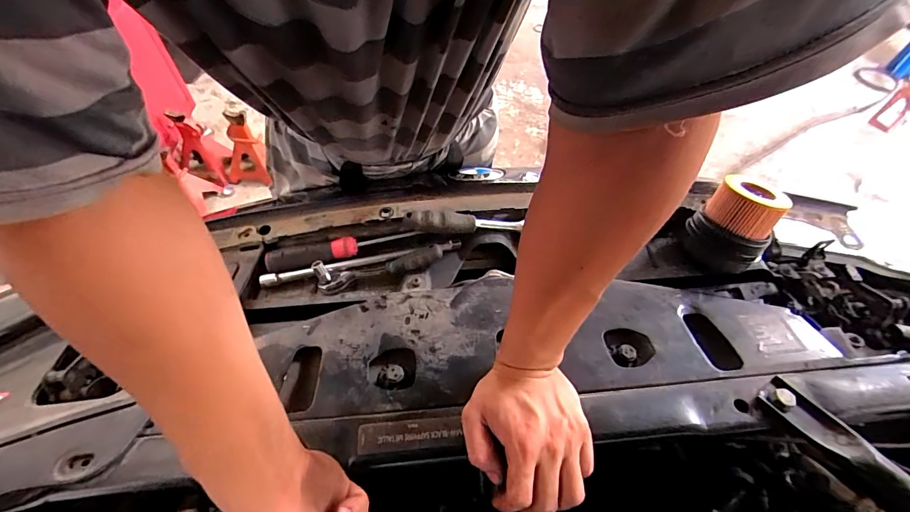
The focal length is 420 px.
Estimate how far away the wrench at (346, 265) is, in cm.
50.5
